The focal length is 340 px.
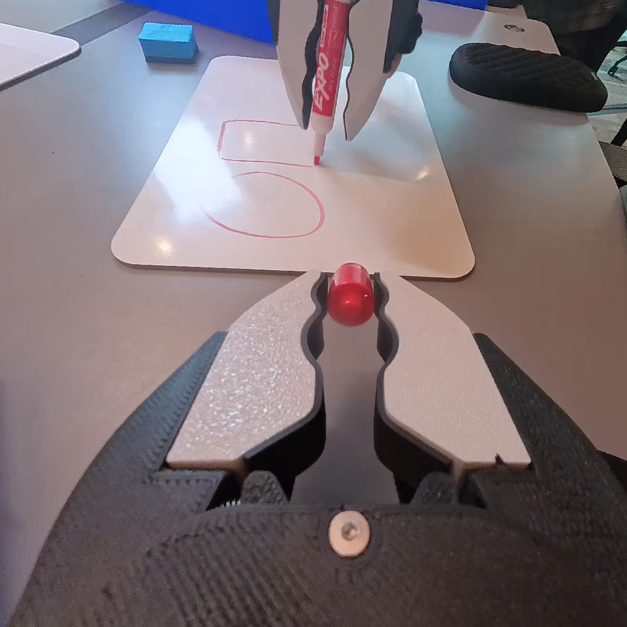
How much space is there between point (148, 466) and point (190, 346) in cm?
12.3

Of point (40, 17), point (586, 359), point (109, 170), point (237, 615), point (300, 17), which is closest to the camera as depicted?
point (237, 615)

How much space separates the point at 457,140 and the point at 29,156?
351 millimetres

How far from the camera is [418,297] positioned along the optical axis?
106mm

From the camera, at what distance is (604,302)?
20.2cm

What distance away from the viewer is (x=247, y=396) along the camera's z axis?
0.079 metres

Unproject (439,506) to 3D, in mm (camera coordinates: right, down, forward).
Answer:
(21, 32, 56)

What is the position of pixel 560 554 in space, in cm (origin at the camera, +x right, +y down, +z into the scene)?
(3.5, 3.4, 4.6)

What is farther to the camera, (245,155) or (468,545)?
(245,155)

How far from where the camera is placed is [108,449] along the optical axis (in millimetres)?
71

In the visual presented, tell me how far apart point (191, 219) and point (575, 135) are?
38.6 centimetres

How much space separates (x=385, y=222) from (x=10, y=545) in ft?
0.782

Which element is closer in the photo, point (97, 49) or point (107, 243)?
point (107, 243)

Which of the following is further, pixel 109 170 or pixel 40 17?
pixel 40 17

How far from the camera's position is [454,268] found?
0.705ft

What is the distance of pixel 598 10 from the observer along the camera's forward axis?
0.723 meters

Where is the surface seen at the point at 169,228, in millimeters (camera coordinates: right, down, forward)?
(-91, -56, 231)

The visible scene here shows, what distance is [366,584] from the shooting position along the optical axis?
0.046 metres

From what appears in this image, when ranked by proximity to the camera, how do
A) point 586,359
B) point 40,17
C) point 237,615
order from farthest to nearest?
point 40,17
point 586,359
point 237,615

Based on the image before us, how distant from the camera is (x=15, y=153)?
0.275m

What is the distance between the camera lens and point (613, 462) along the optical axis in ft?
0.444

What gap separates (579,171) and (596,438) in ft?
0.844

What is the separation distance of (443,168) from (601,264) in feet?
0.467
